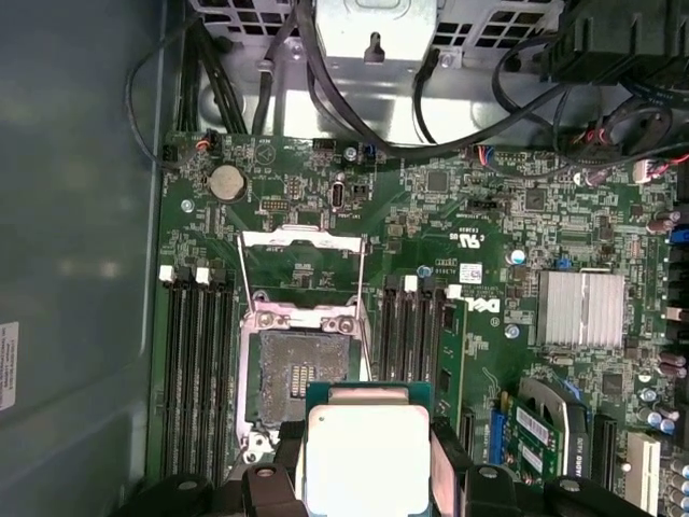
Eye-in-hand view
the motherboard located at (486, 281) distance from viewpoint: 25.1 cm
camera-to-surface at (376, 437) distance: 14.4 cm
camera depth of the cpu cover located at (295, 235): 25.0 cm
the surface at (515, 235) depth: 25.1 cm
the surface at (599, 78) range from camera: 20.0 cm
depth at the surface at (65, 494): 18.4 cm
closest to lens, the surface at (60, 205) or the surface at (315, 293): The surface at (60, 205)
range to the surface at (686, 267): 24.3 cm
